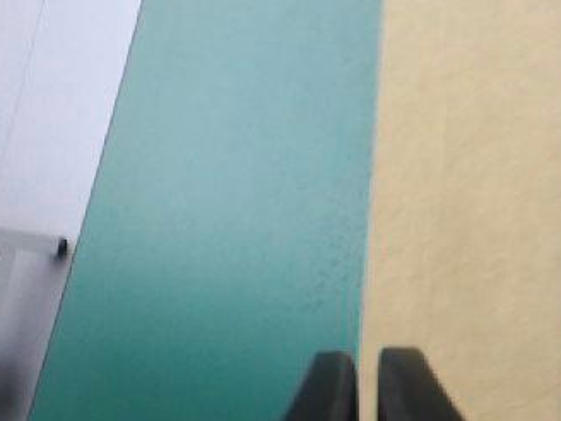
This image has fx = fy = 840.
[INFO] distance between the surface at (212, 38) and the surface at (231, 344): 24 centimetres.
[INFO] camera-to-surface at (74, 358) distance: 69 centimetres.
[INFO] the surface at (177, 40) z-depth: 69 centimetres.
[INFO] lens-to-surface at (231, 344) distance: 58 centimetres.
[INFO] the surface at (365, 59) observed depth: 55 centimetres.
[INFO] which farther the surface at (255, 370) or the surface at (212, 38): The surface at (212, 38).
